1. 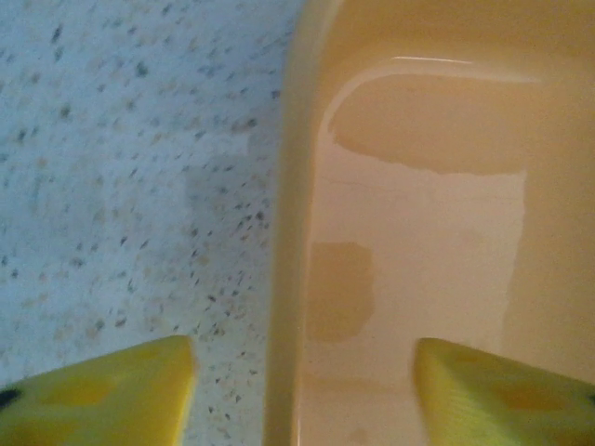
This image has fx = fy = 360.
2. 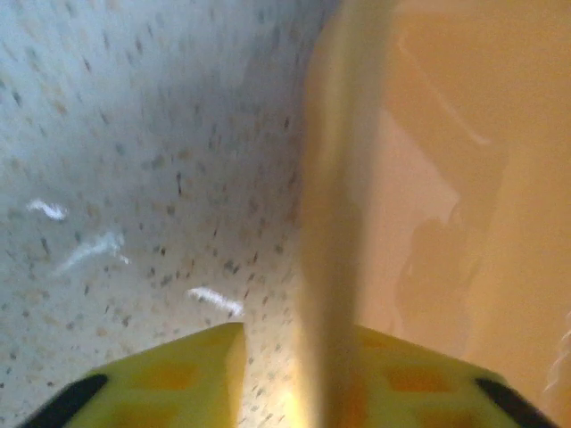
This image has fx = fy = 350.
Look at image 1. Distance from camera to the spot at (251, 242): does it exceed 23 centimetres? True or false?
False.
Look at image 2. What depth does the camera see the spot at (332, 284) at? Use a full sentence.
From where the picture was taken, the spot at (332, 284) is about 13.0 centimetres away.
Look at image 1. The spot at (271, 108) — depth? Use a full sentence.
Seen from the camera, the spot at (271, 108) lies at a depth of 12.4 centimetres.
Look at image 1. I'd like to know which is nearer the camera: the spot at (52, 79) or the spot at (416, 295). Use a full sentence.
Of the spot at (52, 79) and the spot at (416, 295), the lower depth value goes to the spot at (52, 79).
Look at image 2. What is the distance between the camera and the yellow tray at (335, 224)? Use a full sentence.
The range from the camera to the yellow tray at (335, 224) is 12.3 centimetres.
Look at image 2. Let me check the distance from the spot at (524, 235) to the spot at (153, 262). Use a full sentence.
The estimated distance from the spot at (153, 262) to the spot at (524, 235) is 14.9 centimetres.
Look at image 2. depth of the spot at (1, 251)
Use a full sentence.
From the lens, the spot at (1, 251) is about 10.2 centimetres away.
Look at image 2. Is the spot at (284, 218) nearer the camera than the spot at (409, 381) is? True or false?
False.
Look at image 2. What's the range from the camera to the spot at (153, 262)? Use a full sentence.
The range from the camera to the spot at (153, 262) is 11.3 centimetres.
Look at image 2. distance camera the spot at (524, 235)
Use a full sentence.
From where the picture was taken, the spot at (524, 235) is about 14.6 centimetres away.
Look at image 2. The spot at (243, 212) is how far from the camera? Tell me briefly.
The spot at (243, 212) is at a depth of 11.6 centimetres.
